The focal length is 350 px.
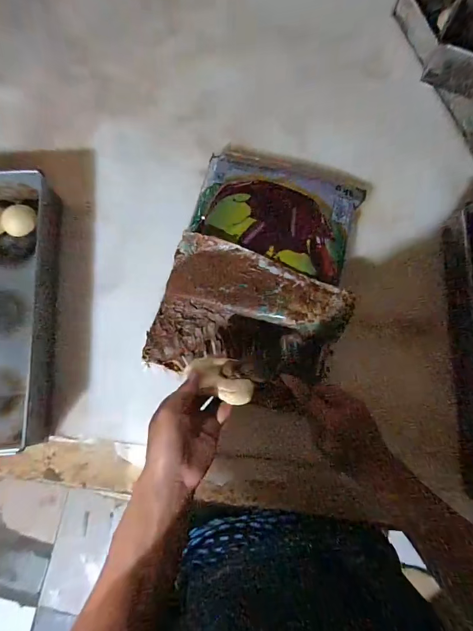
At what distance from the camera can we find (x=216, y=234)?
52.0 cm

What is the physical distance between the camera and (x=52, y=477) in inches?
19.63

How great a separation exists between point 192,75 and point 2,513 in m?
1.565

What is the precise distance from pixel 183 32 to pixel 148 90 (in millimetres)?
121

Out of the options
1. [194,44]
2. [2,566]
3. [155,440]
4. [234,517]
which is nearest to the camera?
[155,440]

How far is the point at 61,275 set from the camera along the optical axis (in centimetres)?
55.7

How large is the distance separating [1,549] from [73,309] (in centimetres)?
129.1

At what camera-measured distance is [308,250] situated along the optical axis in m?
0.516

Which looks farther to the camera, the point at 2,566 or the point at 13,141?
the point at 2,566

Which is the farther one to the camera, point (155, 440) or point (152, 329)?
point (152, 329)

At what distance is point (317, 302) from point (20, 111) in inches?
25.47

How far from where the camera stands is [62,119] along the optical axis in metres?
0.635

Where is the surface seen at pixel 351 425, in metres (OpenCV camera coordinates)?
(0.154, 0.147, 0.465)

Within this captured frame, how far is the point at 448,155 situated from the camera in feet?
2.084

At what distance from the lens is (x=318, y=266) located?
1.685 ft

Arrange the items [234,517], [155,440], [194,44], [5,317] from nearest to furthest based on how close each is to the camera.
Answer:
[155,440], [234,517], [5,317], [194,44]

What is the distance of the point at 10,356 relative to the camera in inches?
21.34

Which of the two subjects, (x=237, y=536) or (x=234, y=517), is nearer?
(x=237, y=536)

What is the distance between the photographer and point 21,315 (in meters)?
0.551

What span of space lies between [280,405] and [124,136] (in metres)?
0.538

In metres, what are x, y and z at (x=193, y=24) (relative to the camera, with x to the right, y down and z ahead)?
(-0.077, -0.526, 0.629)

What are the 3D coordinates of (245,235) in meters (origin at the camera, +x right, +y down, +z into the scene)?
(0.013, -0.120, 0.524)

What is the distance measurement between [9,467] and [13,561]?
45.25 inches
